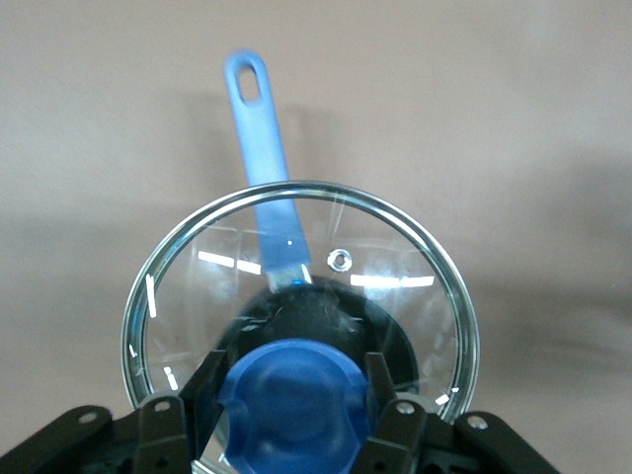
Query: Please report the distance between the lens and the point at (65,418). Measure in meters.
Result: Close to 0.108m.
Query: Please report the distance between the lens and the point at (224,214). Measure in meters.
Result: Close to 0.182m.
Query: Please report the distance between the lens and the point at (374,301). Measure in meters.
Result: Close to 0.195m.
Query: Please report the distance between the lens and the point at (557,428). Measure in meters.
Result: Close to 0.415m.
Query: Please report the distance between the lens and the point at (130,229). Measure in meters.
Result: Close to 0.357m.
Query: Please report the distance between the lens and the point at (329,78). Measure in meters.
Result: Close to 0.367m.
